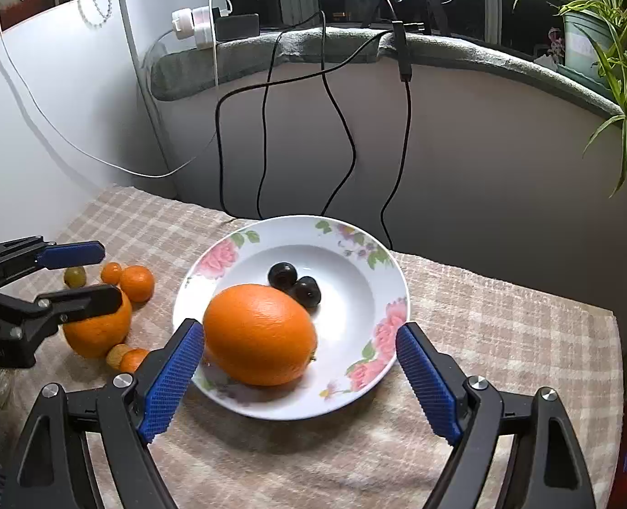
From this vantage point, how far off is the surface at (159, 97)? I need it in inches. 15.7
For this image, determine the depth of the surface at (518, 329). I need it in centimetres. 19.2
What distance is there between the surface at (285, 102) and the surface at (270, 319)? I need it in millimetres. 308
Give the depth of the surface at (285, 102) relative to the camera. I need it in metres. 0.340
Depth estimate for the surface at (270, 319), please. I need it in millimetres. 149
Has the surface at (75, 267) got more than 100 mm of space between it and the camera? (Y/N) Y
